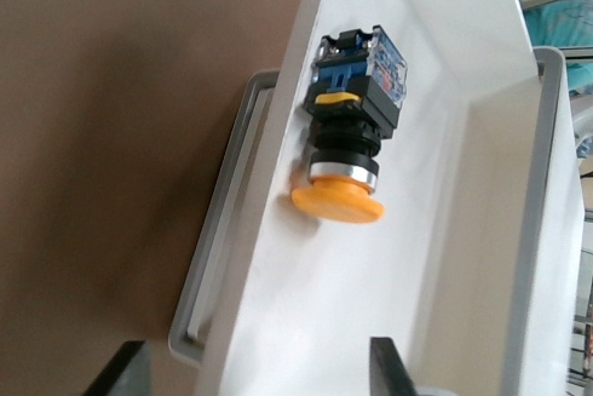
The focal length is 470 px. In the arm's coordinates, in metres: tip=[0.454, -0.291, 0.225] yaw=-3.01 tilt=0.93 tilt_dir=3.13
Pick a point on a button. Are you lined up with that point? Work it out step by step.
Button: at (349, 133)
Spot straight below the gripper: (230, 343)
Error right in the image ≈ 0.072 m
Error up in the image ≈ 0.071 m
Image right, in the arm's axes = (cos(yaw), sin(yaw)) = (cos(-3.01), sin(-3.01)) = (-0.991, -0.131)
Image up, in the arm's axes = (-sin(yaw), cos(yaw)) = (0.131, -0.991)
Move = error right · image right + error up · image up = 0.072 · (-0.991, -0.131) + 0.071 · (0.131, -0.991) = (-0.062, -0.080) m
New position = tip + move = (0.454, -0.291) + (-0.062, -0.080) = (0.392, -0.371) m
Length of the move = √((-0.062)² + (-0.080)²) = 0.101 m
Lined up (within 0.02 m)? 0.101 ≥ 0.02, so no
